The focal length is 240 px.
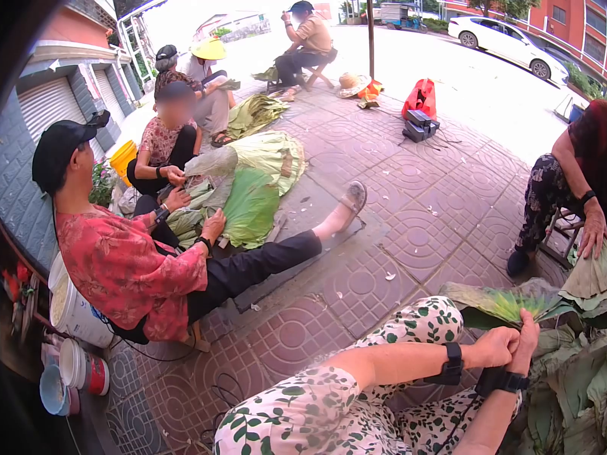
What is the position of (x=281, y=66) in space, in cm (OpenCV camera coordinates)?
(-30.4, -176.7, 212.1)

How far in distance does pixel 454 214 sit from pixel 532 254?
45.2 cm

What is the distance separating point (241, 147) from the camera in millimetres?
1201

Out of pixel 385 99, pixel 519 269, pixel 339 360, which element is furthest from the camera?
pixel 385 99

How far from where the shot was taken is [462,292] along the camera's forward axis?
464mm

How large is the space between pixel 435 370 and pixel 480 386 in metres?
0.12

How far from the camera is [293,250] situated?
0.82 m

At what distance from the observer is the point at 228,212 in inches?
34.54

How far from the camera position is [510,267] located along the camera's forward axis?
2.350 feet

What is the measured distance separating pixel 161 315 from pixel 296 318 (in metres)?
0.47

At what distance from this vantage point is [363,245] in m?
0.94

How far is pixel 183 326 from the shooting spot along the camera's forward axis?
2.046 feet

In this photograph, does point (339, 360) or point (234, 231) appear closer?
point (339, 360)

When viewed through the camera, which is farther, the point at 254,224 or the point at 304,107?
the point at 304,107

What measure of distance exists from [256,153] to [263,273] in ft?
2.26

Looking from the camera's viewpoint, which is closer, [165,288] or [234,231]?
[165,288]

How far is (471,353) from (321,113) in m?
1.95

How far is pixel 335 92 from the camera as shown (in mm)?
2105

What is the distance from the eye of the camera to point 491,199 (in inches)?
38.53

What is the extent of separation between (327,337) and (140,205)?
0.94 meters

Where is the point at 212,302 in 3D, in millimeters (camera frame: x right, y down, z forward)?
(-308, 242, 710)

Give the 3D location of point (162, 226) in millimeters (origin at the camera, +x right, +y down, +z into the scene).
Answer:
(-642, -13, 922)

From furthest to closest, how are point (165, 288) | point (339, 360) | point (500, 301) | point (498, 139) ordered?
point (498, 139), point (165, 288), point (500, 301), point (339, 360)
